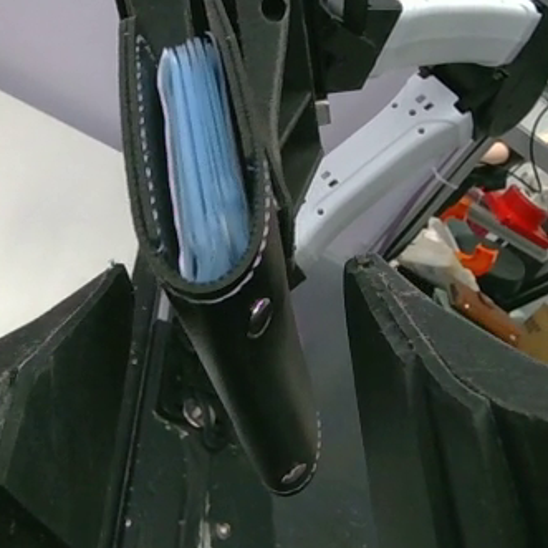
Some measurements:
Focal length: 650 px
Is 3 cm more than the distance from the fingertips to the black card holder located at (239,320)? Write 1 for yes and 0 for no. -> 1
